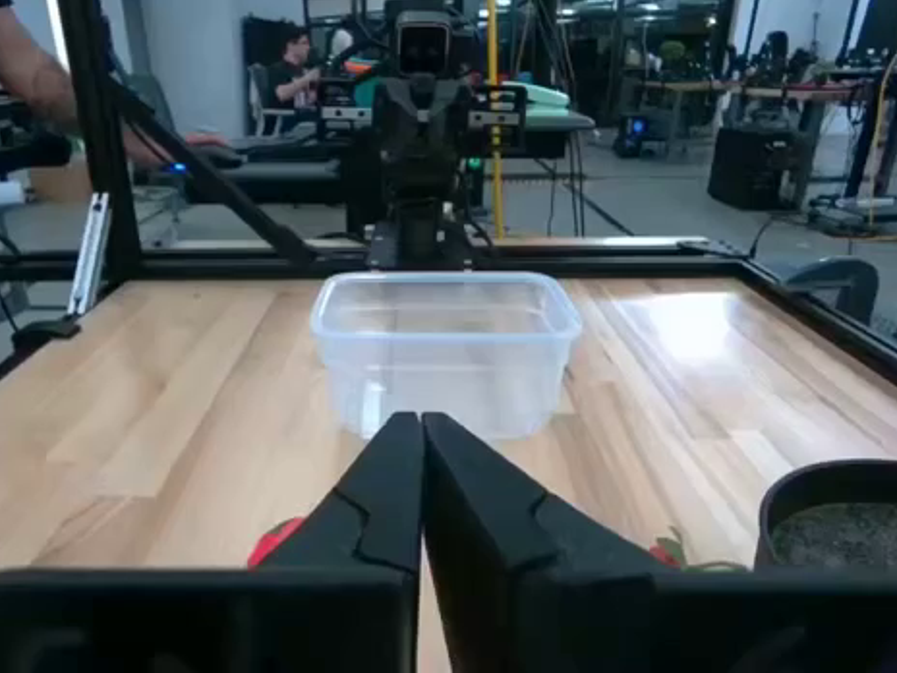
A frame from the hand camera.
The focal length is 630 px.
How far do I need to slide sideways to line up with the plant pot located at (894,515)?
Taken left-right from the claw, the plant pot is located 173 mm to the right.
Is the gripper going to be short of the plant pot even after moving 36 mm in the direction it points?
Yes
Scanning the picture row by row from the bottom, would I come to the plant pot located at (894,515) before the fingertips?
Yes.
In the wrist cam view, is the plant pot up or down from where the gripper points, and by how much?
On the wrist cam picture, the plant pot is away from where the fingers aim, vertically, by 81 mm down.
